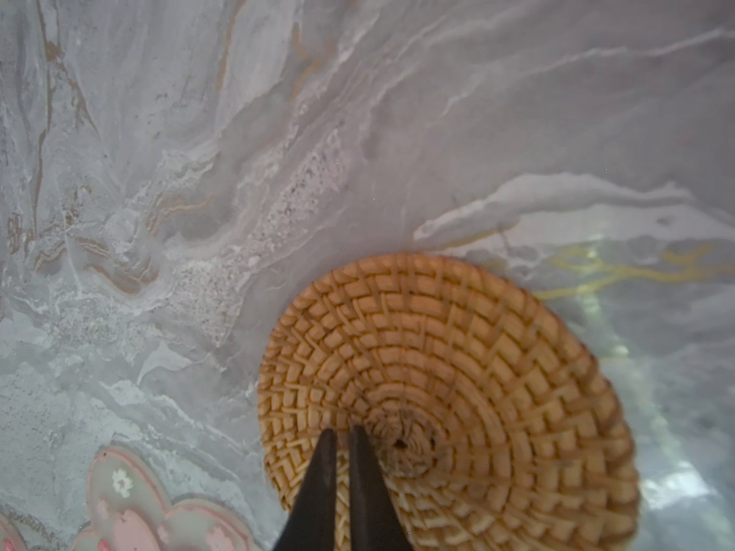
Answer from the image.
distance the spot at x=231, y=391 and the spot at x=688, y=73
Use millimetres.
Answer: 155
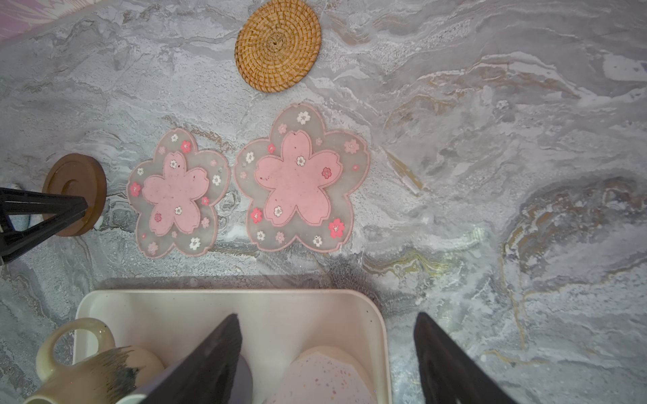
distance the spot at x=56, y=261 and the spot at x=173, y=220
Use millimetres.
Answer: 211
